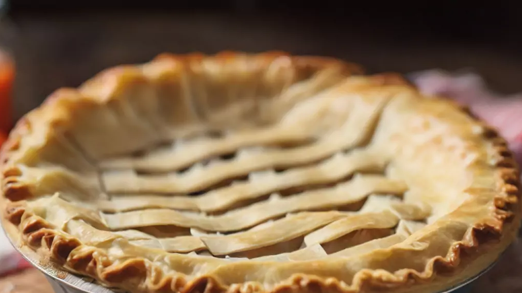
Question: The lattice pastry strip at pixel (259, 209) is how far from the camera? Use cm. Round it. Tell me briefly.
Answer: I'd estimate 54 cm.

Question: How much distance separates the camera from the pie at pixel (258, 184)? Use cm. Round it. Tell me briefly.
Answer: 57 cm from the camera.

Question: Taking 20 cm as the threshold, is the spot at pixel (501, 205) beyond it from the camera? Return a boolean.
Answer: True

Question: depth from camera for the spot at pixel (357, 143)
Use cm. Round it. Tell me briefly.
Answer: Somewhere near 60 cm.

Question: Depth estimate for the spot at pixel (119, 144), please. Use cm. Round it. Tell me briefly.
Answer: 60 cm or so.

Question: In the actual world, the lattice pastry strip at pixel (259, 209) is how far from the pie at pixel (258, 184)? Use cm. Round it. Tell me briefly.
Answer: Somewhere around 3 cm.

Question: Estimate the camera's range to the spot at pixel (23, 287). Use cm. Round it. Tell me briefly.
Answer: About 53 cm from the camera.

